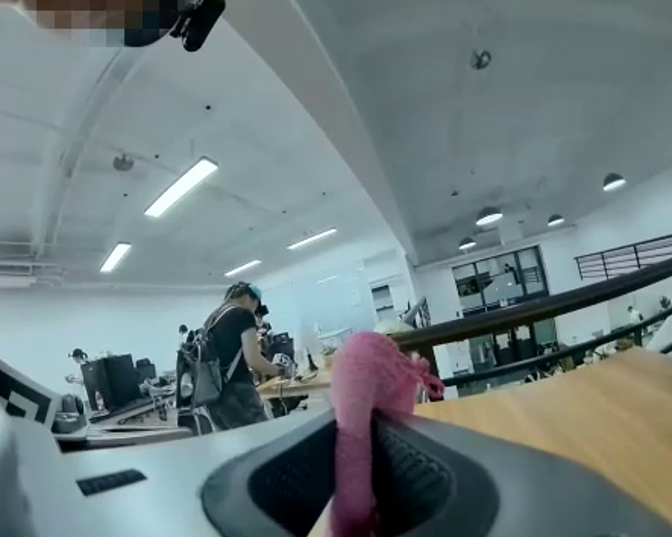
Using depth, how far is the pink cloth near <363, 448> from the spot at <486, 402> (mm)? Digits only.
775

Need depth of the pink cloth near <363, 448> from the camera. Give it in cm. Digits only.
7.6

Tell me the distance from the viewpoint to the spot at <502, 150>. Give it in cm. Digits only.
318.2

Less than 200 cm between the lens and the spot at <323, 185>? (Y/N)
N

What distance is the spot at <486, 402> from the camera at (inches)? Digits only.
22.5

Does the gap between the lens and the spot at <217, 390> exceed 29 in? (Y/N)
Y

